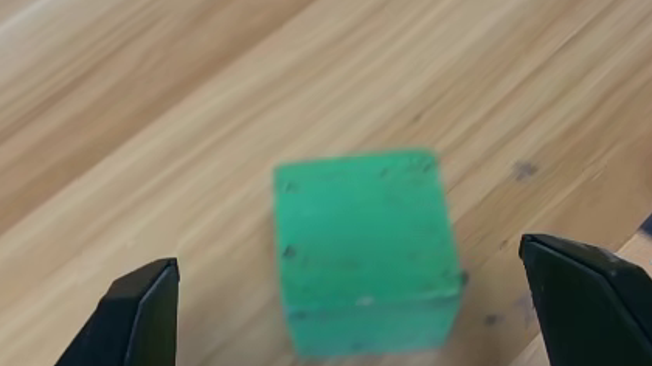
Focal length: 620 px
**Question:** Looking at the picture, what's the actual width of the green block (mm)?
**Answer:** approximately 41 mm

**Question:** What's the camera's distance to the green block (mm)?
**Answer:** approximately 141 mm

